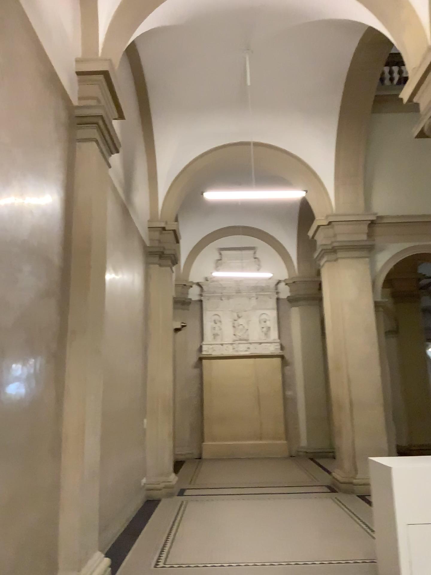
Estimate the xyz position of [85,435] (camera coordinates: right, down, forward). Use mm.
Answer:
(-1083, 1237, 3965)

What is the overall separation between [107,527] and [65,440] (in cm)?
134

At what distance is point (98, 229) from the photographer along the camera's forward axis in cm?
437

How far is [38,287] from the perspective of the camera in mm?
3396

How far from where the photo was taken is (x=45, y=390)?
3.49 meters

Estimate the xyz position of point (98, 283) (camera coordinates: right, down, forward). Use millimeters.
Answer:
(-1051, -26, 4289)

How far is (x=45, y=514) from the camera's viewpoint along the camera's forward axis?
3.43 m

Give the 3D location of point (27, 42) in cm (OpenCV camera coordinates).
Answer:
(-133, -170, 336)

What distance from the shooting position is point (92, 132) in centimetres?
454

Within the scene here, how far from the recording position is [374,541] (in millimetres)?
4211

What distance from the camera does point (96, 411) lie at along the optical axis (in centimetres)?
407

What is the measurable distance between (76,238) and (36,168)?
878 mm

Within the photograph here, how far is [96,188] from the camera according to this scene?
4.44m

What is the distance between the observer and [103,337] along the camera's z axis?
4383mm

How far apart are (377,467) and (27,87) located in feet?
13.1
